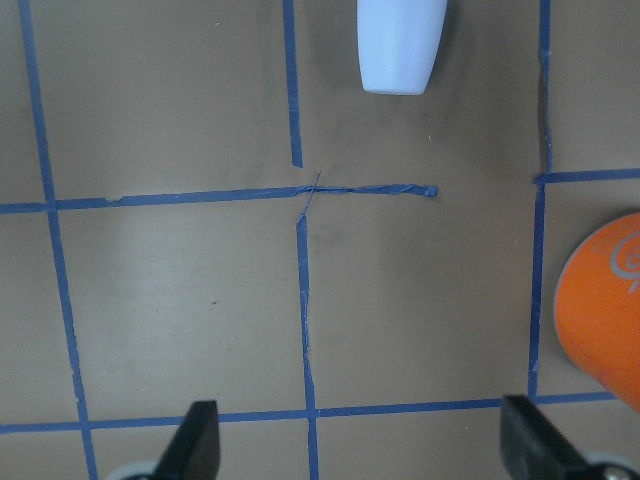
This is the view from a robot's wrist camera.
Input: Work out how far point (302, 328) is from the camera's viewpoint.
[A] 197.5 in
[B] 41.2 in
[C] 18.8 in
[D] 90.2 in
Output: [C]
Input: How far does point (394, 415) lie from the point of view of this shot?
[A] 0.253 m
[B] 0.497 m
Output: [B]
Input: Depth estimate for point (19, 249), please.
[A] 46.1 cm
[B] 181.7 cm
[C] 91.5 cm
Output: [A]
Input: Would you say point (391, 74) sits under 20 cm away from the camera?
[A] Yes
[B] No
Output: [B]
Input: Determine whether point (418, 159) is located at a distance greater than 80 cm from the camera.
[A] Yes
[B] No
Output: [B]
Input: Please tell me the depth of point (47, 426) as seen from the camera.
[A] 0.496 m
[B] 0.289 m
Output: [A]
